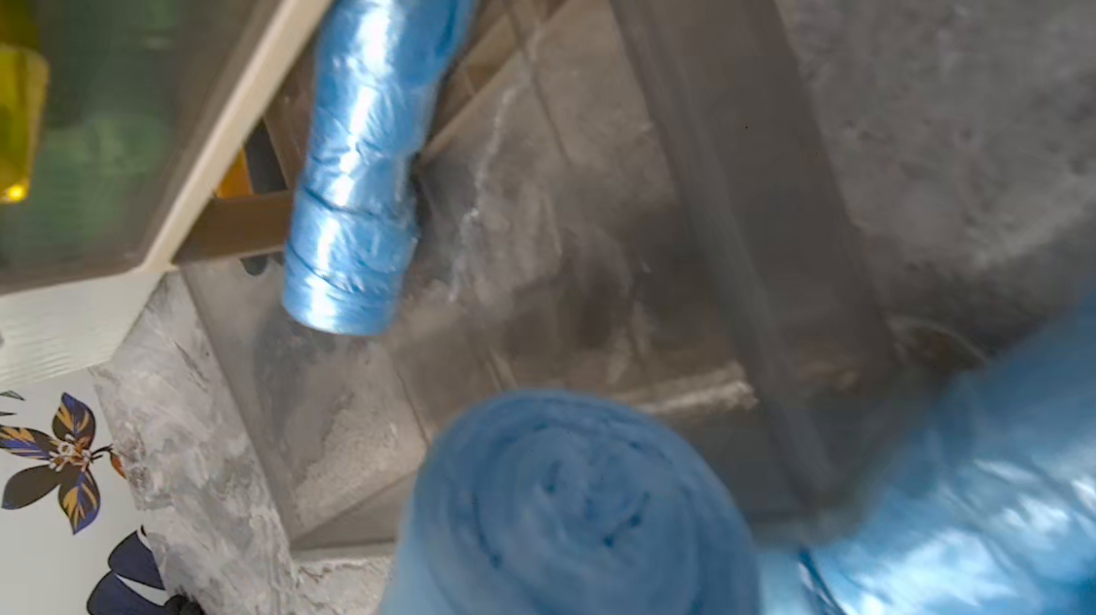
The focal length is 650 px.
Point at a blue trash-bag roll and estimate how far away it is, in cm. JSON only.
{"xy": [398, 23], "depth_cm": 16.7}
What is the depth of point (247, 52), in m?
0.141
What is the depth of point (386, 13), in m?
0.166
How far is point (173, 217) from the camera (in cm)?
19.0
